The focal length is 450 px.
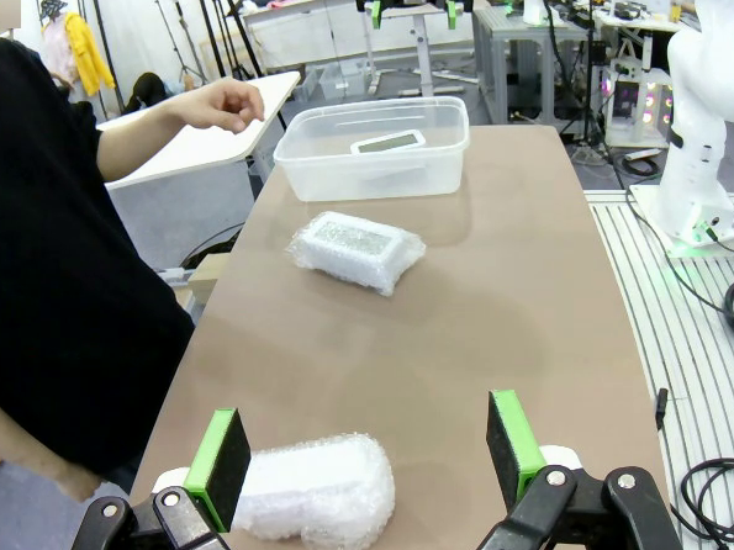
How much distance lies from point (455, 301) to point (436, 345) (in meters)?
0.075

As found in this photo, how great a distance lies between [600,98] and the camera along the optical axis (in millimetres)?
2224

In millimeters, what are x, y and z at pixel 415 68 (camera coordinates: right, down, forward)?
(439, -1872, 3759)

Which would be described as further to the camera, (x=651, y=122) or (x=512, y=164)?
(x=651, y=122)

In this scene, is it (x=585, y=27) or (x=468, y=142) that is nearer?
(x=468, y=142)

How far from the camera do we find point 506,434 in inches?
4.51

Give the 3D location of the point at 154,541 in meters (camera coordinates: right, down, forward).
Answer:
(-0.052, 0.066, 0.088)

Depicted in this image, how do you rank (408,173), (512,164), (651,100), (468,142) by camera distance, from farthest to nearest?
(651,100)
(512,164)
(408,173)
(468,142)

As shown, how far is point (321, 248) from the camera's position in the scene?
2.015 ft

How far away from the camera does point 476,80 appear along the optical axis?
10.911 ft

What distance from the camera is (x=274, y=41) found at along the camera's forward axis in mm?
3835

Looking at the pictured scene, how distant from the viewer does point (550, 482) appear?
8.9 cm

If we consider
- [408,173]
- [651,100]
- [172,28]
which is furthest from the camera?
[172,28]

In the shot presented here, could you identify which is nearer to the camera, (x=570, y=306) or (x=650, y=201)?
(x=570, y=306)

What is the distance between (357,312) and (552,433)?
29.2cm

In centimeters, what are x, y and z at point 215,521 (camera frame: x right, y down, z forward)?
(-4.2, 6.8, 10.6)

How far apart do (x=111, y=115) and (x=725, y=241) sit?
16.149 feet

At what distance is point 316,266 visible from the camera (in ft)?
2.098

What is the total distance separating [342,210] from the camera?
2.507 ft

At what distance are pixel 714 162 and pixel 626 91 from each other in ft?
6.327

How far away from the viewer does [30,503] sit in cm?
132.4

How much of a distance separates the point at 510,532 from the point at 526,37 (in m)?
2.375

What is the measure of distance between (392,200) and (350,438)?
46.7 cm
